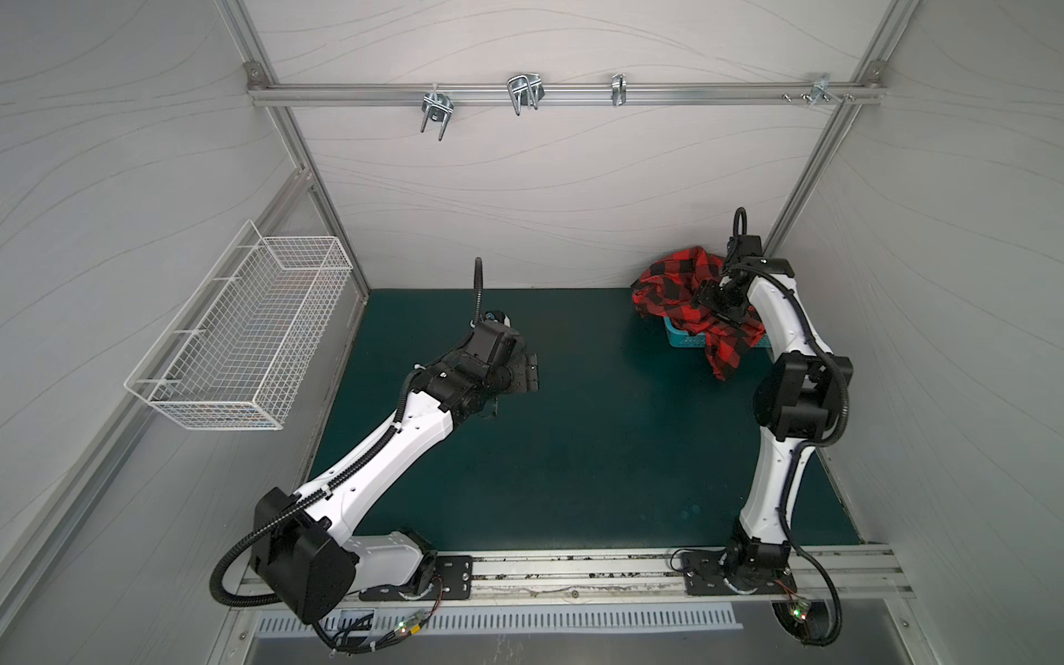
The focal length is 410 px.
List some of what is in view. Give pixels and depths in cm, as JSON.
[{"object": "metal bracket hook", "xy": [822, 88], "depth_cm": 78.7}, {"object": "aluminium corner frame post", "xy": [256, 72], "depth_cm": 78.6}, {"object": "metal clip hook", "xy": [619, 95], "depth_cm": 80.3}, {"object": "white wire basket", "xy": [221, 356], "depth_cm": 67.5}]
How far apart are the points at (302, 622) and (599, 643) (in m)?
0.508
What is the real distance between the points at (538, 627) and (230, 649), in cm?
52.0
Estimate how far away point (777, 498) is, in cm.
62.6
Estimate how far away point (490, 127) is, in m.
0.894
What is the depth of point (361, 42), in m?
0.778
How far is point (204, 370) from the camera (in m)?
0.639
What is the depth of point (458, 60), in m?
0.795
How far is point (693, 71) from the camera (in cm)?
81.6
